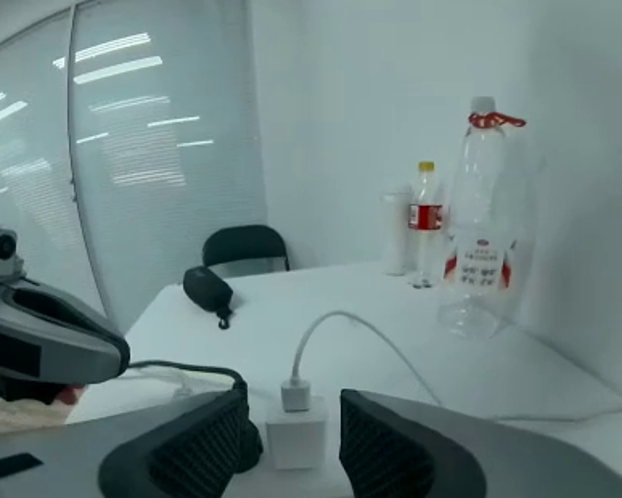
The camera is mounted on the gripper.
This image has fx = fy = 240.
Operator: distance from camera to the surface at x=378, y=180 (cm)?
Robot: 66.0
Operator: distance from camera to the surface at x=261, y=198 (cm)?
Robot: 131.3
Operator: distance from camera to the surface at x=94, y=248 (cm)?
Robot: 112.0
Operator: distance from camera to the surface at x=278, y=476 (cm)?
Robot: 13.1
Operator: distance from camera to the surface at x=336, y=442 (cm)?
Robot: 16.0
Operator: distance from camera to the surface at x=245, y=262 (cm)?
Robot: 135.3
